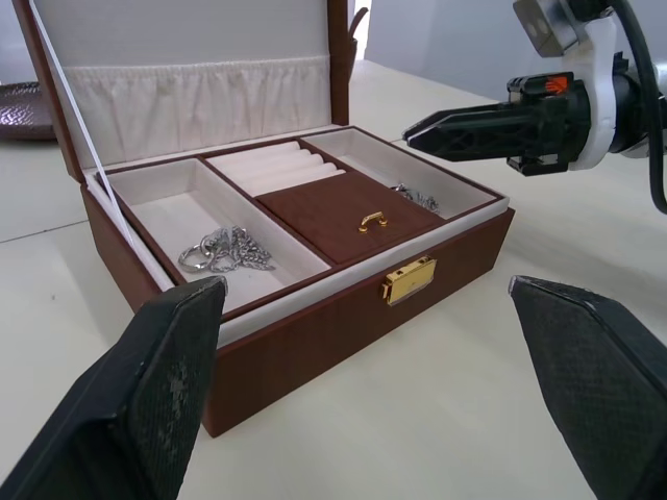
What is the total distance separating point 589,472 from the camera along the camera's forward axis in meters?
0.073

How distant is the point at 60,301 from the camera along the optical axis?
0.239 metres

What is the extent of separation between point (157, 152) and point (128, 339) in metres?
0.255

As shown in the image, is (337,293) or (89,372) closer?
(89,372)

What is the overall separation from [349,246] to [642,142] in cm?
19.4

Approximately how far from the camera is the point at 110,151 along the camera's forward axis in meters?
0.270

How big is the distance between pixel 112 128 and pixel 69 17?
6.4 centimetres

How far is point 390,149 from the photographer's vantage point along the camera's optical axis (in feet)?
1.103

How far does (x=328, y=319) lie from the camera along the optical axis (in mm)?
191

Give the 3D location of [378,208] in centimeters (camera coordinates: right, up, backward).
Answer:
(2.6, 2.3, -24.2)

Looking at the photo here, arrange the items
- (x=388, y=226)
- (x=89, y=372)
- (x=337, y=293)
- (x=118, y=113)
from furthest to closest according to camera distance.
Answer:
1. (x=118, y=113)
2. (x=388, y=226)
3. (x=337, y=293)
4. (x=89, y=372)

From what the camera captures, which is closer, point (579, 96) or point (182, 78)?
point (579, 96)

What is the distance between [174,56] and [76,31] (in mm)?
58

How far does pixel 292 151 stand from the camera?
312 millimetres

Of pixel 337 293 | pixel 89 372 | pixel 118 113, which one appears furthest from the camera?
pixel 118 113

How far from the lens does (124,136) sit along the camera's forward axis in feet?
0.896

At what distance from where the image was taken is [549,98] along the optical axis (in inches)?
9.43

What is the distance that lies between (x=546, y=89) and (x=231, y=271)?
0.209 m

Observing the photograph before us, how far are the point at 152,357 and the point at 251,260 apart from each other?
0.165 m

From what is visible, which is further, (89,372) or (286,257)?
(286,257)

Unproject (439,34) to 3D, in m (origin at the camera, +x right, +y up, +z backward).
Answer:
(0.247, 0.498, -0.960)

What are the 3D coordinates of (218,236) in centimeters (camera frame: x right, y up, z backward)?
(-6.3, 0.6, -22.8)

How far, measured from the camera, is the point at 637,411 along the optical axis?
6.1 centimetres
